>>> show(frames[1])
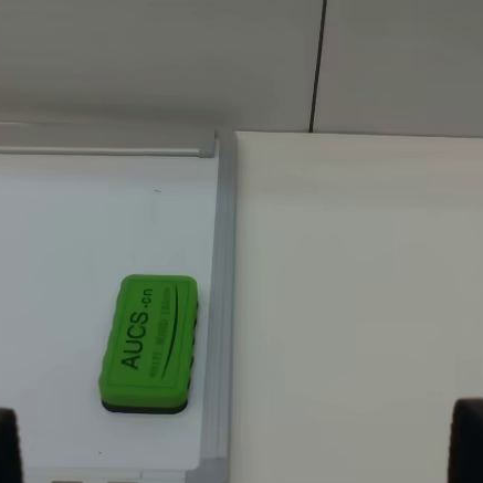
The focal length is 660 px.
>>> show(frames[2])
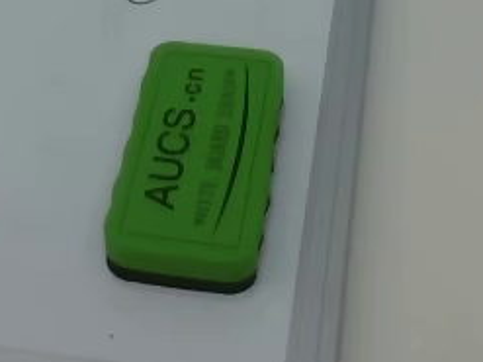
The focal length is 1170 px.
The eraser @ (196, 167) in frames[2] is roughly 5.7 centimeters across.
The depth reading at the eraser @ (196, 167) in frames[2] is 44.8 centimeters.
